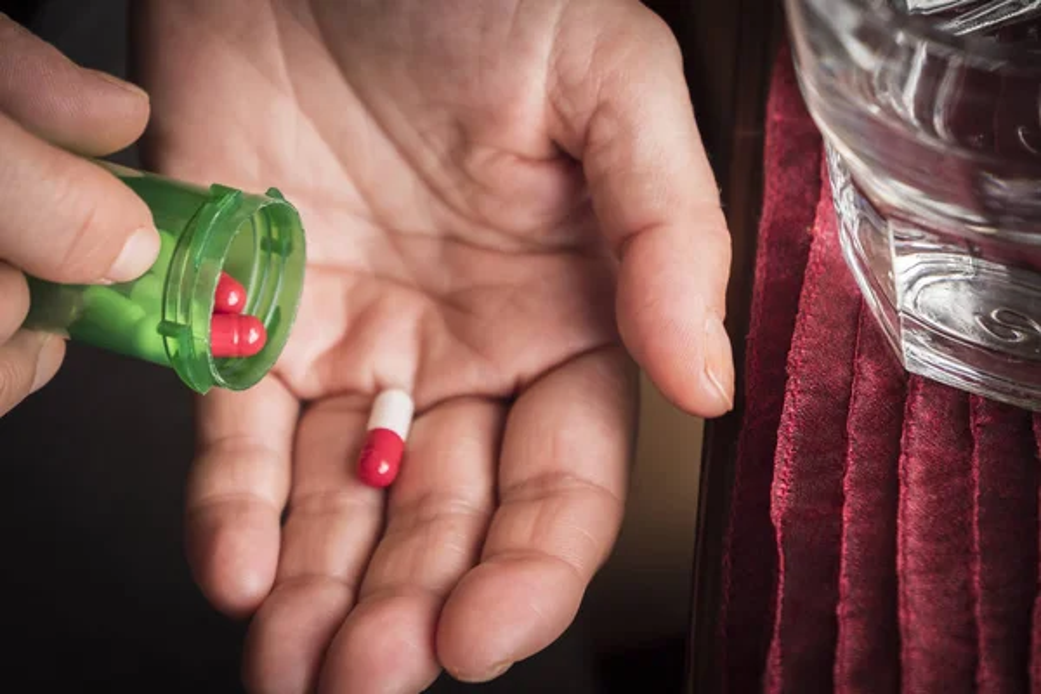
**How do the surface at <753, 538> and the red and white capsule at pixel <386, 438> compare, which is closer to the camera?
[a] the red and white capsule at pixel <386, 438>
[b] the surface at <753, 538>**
b

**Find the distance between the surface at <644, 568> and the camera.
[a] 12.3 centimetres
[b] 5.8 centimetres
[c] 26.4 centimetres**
c

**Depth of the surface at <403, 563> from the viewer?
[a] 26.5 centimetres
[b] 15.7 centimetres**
a

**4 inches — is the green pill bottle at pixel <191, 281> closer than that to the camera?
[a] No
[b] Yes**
a

